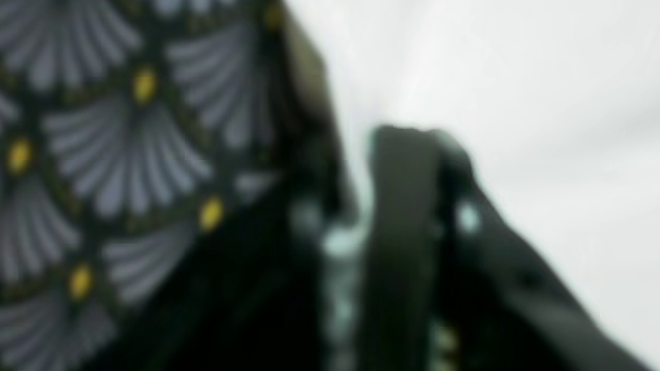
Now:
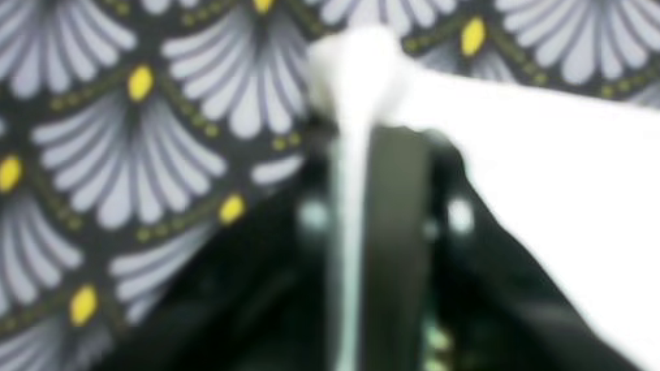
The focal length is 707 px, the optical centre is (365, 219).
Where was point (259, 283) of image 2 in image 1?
on the gripper
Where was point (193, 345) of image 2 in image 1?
on the gripper
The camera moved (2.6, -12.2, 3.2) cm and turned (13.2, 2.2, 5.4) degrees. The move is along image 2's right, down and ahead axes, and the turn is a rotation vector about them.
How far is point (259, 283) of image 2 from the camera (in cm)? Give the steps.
Match in image 1: it moves with the camera, so can't triangulate
Depth by eye ≈ 8.4 cm
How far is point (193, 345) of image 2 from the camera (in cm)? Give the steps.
Match in image 1: it moves with the camera, so can't triangulate
Depth by eye ≈ 7.3 cm
